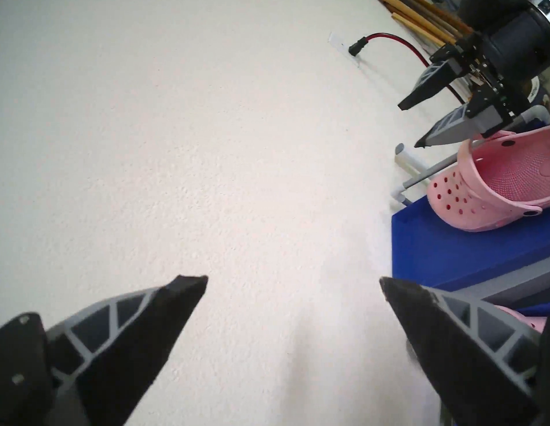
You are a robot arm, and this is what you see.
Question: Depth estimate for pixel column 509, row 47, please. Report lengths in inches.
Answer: 8.1 in.

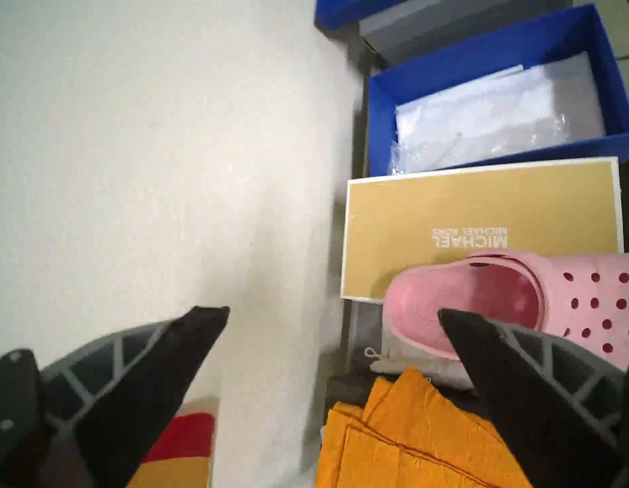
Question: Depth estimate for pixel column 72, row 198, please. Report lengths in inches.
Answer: 8.9 in.

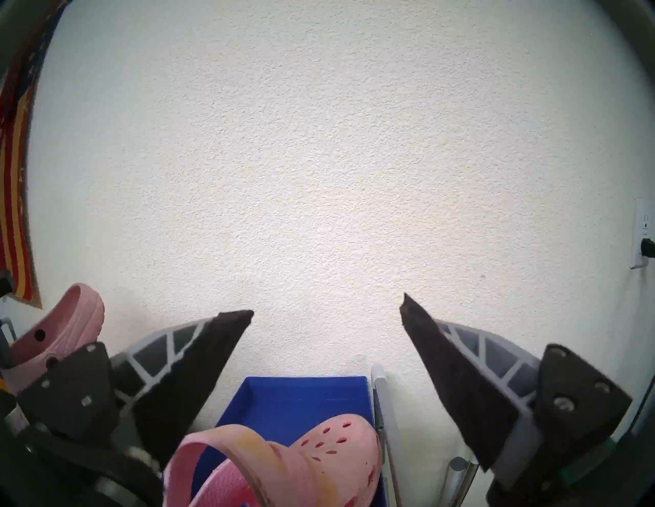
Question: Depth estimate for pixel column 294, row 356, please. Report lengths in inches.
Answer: 13.3 in.

